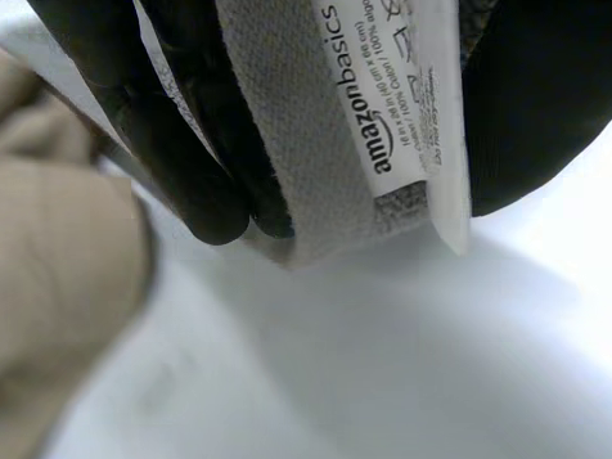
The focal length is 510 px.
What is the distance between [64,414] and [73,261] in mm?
57

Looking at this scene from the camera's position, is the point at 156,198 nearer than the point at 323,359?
No

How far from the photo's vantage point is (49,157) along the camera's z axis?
23.6cm

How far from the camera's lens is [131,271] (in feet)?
0.649

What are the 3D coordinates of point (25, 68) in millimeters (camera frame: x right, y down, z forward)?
(-126, -72, 236)

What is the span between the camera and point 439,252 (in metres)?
0.161

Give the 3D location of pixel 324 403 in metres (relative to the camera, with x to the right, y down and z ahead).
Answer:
(0.006, 0.055, 0.159)

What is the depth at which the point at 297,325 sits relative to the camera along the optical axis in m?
0.172

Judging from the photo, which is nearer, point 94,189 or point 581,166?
point 581,166

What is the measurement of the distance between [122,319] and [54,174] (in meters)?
0.067

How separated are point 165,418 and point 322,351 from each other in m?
0.062

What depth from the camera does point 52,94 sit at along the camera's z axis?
0.246 m

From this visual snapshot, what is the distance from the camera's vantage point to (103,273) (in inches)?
7.59

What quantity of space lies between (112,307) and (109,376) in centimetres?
2.5

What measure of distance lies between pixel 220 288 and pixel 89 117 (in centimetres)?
12.1

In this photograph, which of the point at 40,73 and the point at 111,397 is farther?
the point at 40,73

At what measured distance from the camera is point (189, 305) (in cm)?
19.2

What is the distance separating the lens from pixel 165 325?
0.193 meters

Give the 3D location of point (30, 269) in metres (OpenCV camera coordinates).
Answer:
(-0.096, 0.014, 0.182)

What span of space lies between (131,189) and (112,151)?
52 millimetres

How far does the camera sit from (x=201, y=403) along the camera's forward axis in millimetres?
175
